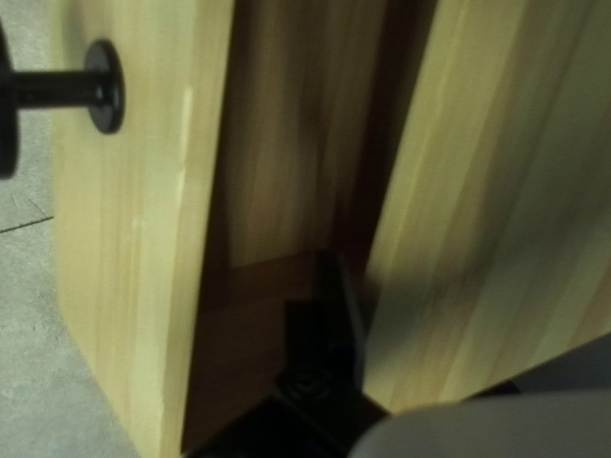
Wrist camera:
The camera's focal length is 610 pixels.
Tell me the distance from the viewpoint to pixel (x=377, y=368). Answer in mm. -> ~147 mm
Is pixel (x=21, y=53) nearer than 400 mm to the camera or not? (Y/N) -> Y
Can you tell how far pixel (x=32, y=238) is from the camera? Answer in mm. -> ~261 mm
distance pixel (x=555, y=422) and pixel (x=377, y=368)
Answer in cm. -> ~7.1 cm
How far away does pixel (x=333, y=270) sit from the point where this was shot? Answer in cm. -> ~13.5 cm
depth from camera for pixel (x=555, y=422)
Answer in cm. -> ~7.9 cm
